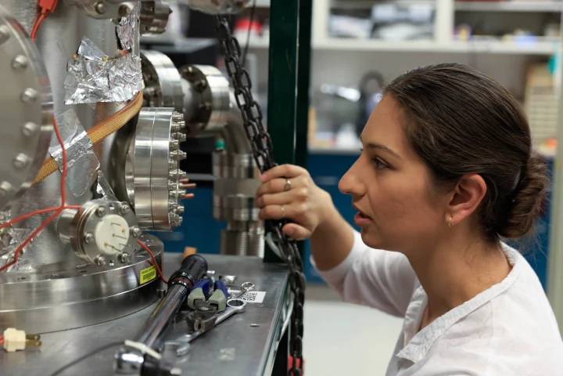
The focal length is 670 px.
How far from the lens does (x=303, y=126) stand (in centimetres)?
147

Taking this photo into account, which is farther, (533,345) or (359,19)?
(359,19)

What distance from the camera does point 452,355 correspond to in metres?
0.95

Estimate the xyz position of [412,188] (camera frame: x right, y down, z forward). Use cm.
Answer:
(20, 0, 102)

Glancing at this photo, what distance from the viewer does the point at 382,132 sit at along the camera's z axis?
104 cm

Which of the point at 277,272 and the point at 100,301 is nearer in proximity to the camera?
the point at 100,301

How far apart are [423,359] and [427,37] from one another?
3445 millimetres

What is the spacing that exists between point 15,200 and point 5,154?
0.05 meters

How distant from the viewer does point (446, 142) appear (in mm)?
997

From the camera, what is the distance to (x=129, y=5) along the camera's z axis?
2.52 feet

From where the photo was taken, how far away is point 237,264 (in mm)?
1186

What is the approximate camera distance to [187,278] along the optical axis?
0.91m

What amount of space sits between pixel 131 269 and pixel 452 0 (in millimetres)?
3607

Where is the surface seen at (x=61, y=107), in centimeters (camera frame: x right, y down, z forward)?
(-27, -10, 82)

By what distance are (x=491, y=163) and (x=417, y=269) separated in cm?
24

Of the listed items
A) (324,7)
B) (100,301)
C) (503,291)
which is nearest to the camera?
(100,301)

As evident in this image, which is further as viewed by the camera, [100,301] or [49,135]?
[100,301]

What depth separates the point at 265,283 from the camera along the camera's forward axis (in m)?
1.06

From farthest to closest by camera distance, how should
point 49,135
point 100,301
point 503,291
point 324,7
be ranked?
point 324,7
point 503,291
point 100,301
point 49,135

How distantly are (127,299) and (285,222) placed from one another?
38 centimetres

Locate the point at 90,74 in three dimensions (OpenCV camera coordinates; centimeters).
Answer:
(-24, -14, 83)

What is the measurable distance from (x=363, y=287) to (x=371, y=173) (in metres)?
0.44

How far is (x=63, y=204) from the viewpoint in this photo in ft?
2.63
